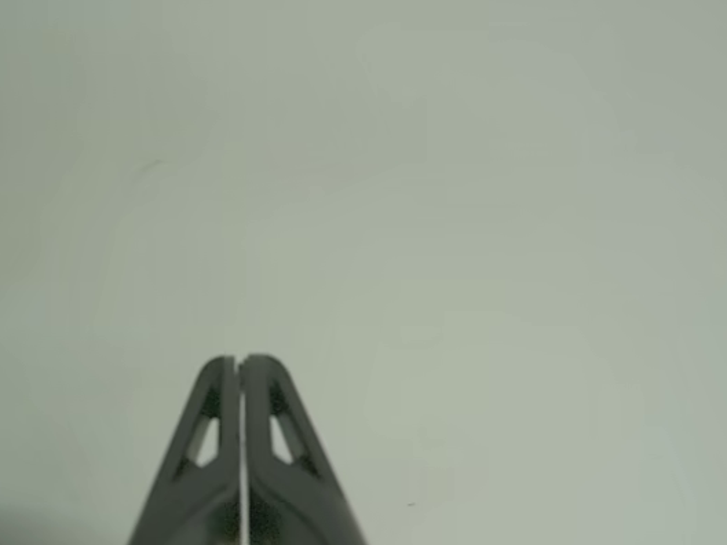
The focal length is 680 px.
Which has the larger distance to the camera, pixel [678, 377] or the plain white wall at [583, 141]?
Pixel [678, 377]
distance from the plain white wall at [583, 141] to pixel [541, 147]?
3.2 cm
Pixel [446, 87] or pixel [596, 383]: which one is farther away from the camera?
Pixel [596, 383]
